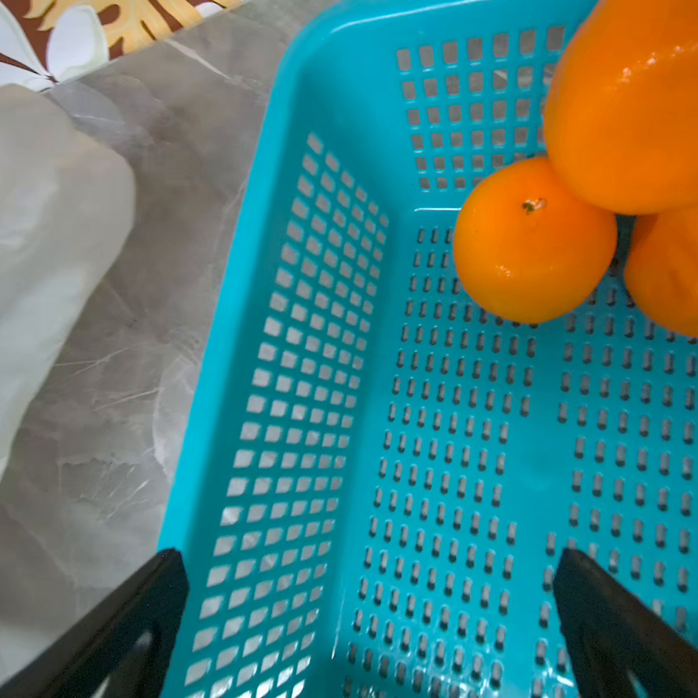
Q: In the camera image, if the gripper moves a little to the right, is it moving away from or toward the orange @ column 682, row 83?
A: toward
Q: If the gripper is at the image centre, which way, right or left, must it move in the image to get away from the orange @ column 682, row 83?
A: left
